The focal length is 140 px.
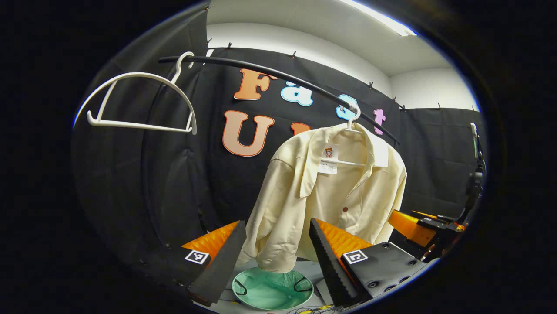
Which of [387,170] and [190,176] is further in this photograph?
[190,176]

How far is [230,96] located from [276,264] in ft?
3.551

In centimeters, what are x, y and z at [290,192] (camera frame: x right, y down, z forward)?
(3.1, 9.7, 34.7)

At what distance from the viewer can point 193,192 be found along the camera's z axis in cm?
86.2

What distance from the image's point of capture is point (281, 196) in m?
0.377

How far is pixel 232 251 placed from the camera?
0.288 ft

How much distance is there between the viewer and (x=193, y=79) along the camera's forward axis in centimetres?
67.4

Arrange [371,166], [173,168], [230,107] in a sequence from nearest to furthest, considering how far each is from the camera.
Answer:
[371,166]
[173,168]
[230,107]

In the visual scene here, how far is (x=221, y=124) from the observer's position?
0.848 meters

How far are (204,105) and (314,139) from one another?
84.8cm

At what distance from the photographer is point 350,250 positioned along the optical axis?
2.75 inches

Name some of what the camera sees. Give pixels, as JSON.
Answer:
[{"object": "empty white hanger", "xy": [139, 102]}]

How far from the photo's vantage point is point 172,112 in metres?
0.595

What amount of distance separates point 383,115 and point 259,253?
4.641ft

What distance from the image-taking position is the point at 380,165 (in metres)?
0.264

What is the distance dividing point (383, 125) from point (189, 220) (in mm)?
1804

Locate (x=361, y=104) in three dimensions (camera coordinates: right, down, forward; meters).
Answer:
(0.686, -0.518, 0.908)

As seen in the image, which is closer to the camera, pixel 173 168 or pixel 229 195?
pixel 173 168
